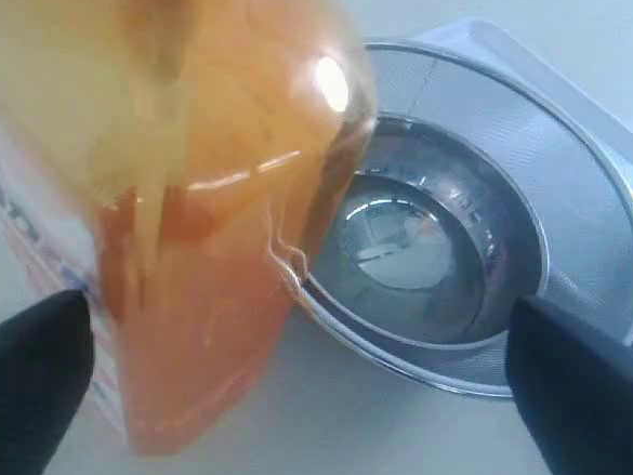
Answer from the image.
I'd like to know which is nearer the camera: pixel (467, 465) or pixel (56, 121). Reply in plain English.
The closer one is pixel (56, 121).
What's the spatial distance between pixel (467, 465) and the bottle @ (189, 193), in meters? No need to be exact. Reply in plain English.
Roughly 0.23 meters.
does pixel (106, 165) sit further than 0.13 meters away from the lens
no
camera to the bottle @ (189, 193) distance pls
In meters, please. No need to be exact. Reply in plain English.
0.10 meters.
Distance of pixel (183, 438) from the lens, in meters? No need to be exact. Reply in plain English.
Its depth is about 0.23 meters.
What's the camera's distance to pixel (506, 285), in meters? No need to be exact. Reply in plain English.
Roughly 0.27 meters.
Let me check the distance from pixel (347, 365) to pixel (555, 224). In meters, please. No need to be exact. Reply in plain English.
Just about 0.15 meters.
